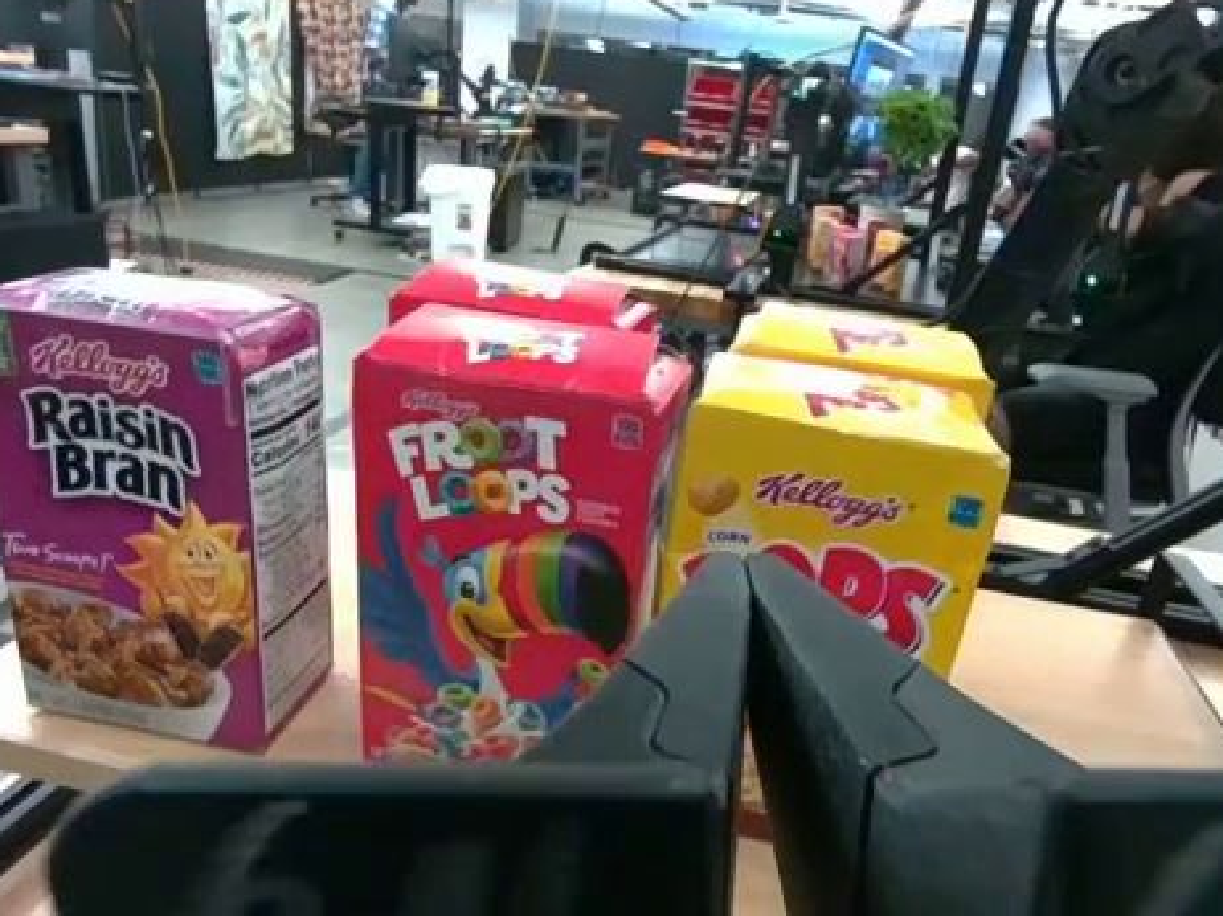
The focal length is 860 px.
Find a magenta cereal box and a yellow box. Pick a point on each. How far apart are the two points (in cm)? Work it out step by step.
Magenta cereal box: at (141, 374), depth ≈ 20.2 cm
Yellow box: at (845, 464), depth ≈ 19.4 cm
Gap in the image plane ≈ 16.7 cm
Depth gap = 20.2 − 19.4 = 0.8 cm
Straight-line distance = √(gap in the image plane² + depth gap²) = √(16.7² + 0.8²) = 16.7 cm
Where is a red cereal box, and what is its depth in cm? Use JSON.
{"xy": [483, 284], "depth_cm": 25.9}
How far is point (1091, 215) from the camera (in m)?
0.543
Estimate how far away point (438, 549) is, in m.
0.210
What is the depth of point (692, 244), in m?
2.156
